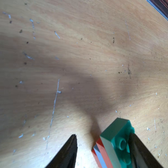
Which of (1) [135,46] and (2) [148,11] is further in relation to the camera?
(2) [148,11]

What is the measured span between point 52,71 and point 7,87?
0.160ft

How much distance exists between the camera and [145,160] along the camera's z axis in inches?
2.18

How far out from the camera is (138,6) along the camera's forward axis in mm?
275

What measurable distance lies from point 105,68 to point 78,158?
0.149 m

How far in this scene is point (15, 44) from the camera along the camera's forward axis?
12.8cm

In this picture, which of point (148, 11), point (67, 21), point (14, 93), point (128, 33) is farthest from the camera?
point (148, 11)

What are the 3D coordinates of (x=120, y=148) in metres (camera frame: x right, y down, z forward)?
(0.033, 0.054, 0.079)

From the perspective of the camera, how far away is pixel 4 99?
0.387ft

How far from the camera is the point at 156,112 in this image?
0.841 feet

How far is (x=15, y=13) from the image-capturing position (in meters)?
0.132

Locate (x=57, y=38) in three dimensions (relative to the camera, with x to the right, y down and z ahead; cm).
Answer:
(-3.7, -6.4, 15.0)

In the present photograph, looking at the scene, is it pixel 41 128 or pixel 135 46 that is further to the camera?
pixel 135 46

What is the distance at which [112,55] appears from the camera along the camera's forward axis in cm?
19.7

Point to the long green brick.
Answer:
(115, 131)

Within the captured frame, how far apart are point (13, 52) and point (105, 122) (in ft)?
0.530

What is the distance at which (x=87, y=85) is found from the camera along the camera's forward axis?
0.531ft

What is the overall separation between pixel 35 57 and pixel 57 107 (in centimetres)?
6.7
